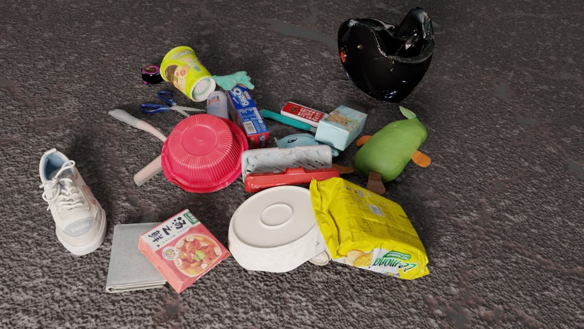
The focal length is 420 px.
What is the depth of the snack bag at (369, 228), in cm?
75.2
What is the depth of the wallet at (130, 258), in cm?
74.8
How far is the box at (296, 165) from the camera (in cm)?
89.5
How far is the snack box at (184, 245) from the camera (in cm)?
74.2
